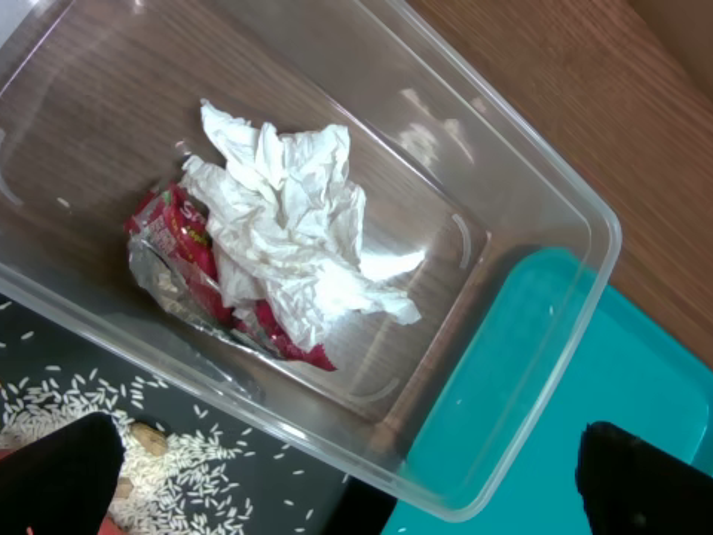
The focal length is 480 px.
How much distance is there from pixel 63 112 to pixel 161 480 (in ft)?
0.697

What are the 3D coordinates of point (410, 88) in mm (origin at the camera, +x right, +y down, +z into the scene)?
(30, -99, 267)

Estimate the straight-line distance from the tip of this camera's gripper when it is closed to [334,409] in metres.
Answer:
0.231

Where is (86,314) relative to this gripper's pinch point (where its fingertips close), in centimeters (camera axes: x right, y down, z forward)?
(-9.9, -1.7, 8.3)

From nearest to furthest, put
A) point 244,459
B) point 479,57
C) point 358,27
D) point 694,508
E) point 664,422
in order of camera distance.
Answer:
1. point 694,508
2. point 358,27
3. point 244,459
4. point 479,57
5. point 664,422

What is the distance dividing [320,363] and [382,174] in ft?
0.437

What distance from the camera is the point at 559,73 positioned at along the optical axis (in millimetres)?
380

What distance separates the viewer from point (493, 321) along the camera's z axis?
357 mm

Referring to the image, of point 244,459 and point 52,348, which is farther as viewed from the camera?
point 244,459

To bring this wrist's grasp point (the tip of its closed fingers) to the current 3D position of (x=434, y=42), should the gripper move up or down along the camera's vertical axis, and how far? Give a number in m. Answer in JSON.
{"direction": "up", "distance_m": 0.139}

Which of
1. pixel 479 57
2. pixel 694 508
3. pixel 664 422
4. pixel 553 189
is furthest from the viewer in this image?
pixel 664 422

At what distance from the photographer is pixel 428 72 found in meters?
0.247

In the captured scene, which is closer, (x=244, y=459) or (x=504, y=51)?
(x=244, y=459)

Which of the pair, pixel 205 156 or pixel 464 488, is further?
pixel 205 156

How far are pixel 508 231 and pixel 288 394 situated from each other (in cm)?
19.5

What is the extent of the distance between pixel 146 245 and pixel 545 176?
0.706ft

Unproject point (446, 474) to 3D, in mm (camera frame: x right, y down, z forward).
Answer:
(51, 118, 273)

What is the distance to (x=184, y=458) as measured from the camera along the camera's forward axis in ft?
0.926

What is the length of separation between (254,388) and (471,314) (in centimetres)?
16.7

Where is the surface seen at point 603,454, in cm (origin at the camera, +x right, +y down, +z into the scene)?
(4.5, 3.4, 8.7)

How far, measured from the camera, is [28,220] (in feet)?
0.817

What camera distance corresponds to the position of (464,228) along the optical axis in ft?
1.160

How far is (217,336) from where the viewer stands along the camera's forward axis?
0.261m

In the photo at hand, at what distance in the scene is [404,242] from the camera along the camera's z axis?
0.335m

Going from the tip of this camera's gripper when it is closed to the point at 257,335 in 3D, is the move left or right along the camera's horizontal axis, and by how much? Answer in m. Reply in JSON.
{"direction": "left", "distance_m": 0.051}

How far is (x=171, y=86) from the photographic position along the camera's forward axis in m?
0.271

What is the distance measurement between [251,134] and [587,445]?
231mm
